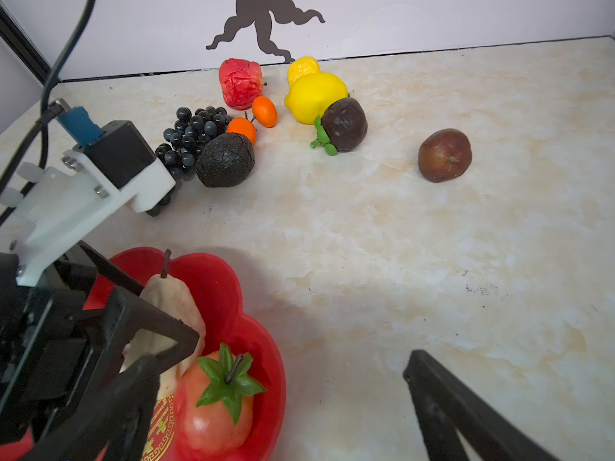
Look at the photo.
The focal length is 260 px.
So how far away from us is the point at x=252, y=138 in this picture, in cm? About 36.1cm from the camera.
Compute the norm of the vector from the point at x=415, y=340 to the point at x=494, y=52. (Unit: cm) Just about 46.4cm.
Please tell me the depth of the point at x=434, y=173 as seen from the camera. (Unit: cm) Depth: 29.3cm.
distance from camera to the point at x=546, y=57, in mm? Its depth is about 417mm.
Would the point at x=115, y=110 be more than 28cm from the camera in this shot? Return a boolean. true
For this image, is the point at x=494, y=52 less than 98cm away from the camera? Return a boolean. true
